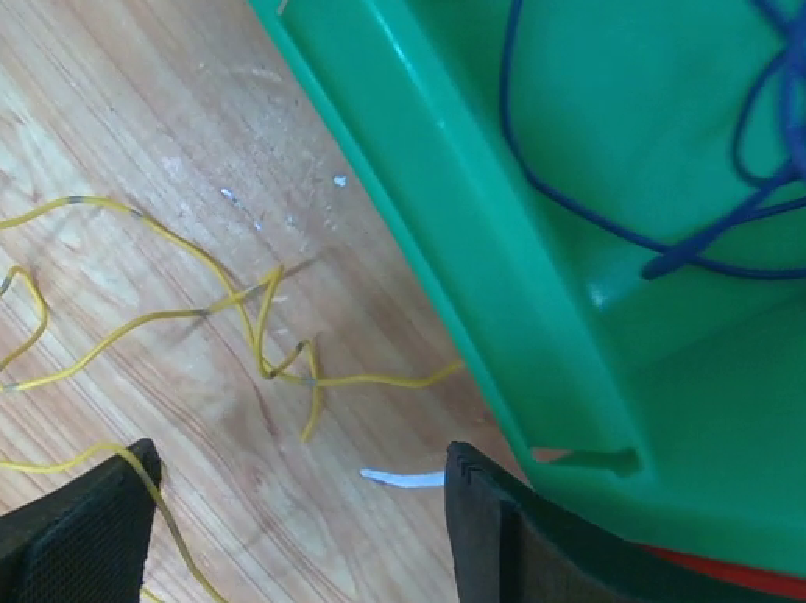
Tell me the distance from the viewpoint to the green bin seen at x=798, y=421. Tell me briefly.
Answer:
Approximately 9.9 centimetres.
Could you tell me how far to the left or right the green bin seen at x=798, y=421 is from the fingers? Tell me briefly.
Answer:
7.6 centimetres right or so.
